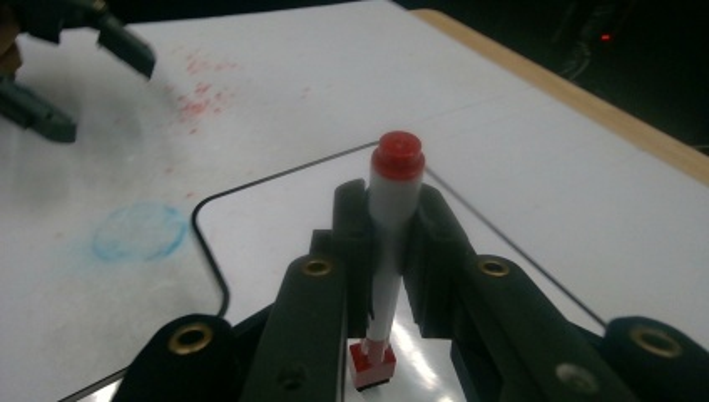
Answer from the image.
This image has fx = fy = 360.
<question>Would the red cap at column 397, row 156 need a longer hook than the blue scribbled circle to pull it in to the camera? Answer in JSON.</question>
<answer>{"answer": "no"}</answer>
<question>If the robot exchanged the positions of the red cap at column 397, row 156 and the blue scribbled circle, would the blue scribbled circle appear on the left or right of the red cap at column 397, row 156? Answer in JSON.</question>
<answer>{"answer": "right"}</answer>
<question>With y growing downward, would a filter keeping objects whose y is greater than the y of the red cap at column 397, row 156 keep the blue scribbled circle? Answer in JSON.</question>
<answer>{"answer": "yes"}</answer>
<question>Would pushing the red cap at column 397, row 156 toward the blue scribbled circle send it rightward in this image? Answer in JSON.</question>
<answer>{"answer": "no"}</answer>
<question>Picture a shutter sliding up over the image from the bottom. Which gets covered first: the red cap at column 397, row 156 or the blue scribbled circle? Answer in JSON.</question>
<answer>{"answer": "the blue scribbled circle"}</answer>
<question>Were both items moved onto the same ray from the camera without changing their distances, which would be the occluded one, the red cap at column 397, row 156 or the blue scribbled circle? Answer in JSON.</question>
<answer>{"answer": "the blue scribbled circle"}</answer>
